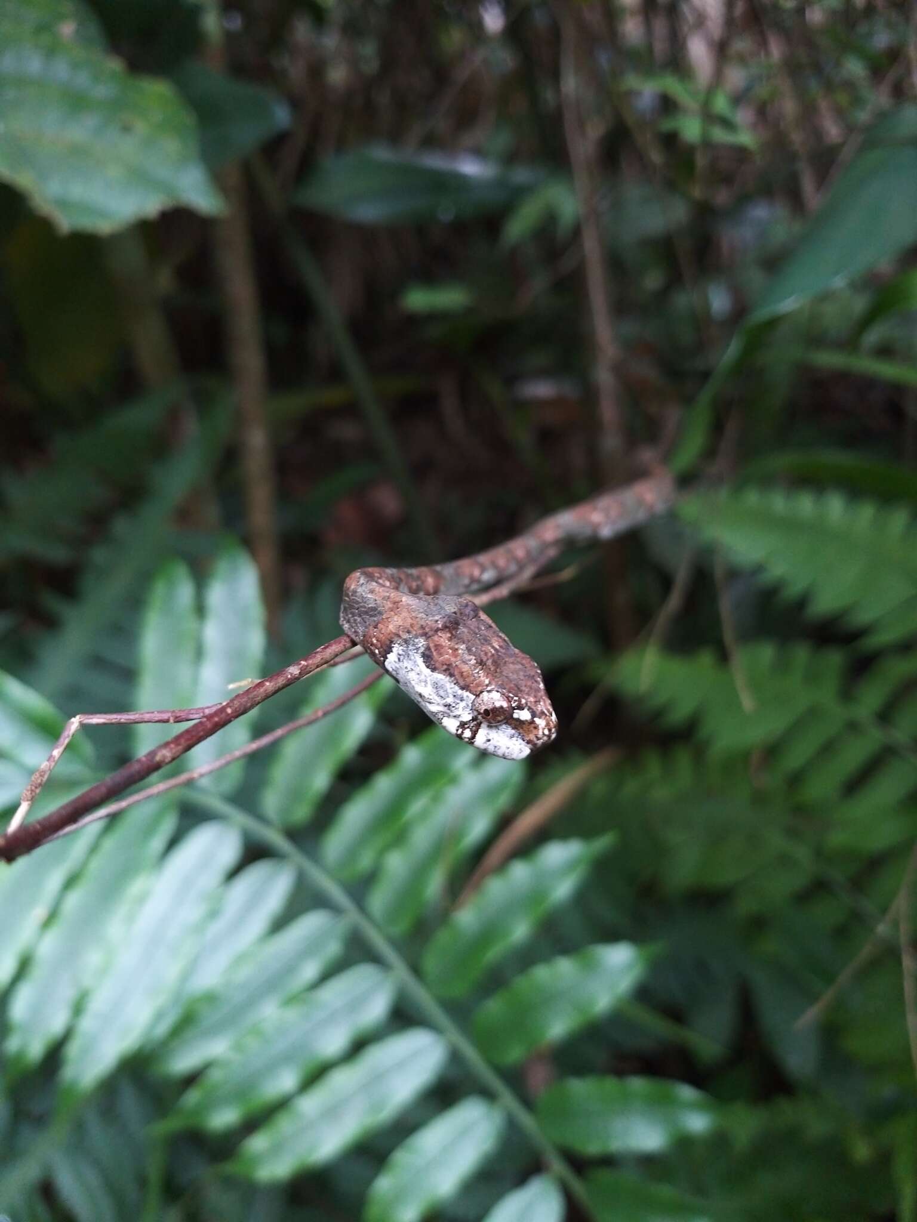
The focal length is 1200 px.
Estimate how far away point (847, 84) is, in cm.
35.7
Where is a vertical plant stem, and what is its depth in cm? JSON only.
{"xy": [251, 385], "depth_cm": 43.7}
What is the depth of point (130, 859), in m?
0.24
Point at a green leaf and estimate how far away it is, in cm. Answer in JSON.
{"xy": [150, 957], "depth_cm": 23.6}
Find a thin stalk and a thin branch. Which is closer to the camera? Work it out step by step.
Thin stalk: pixel (346, 361), depth: about 49.5 cm
Thin branch: pixel (224, 758), depth: about 18.3 cm
Depths: 18.3 < 49.5
Closer: thin branch
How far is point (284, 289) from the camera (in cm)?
65.5
